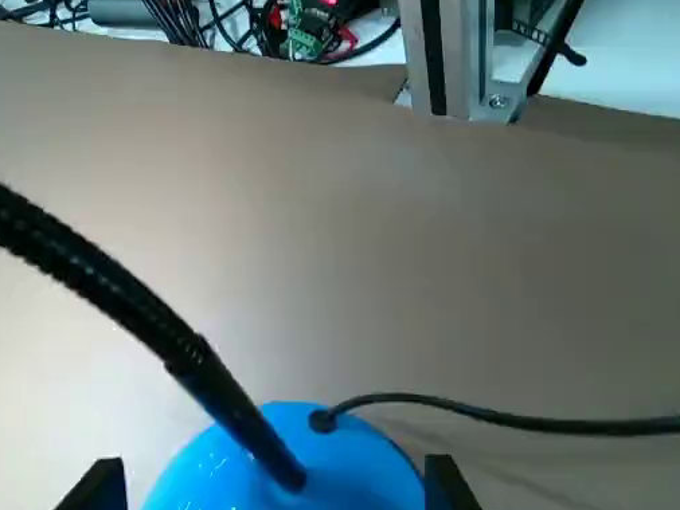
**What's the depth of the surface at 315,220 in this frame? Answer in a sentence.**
In camera coordinates, the surface at 315,220 has a depth of 31.7 cm.

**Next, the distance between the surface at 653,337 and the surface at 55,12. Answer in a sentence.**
The surface at 55,12 lies at a distance from the surface at 653,337 of about 67.0 cm.

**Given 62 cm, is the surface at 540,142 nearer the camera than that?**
Yes

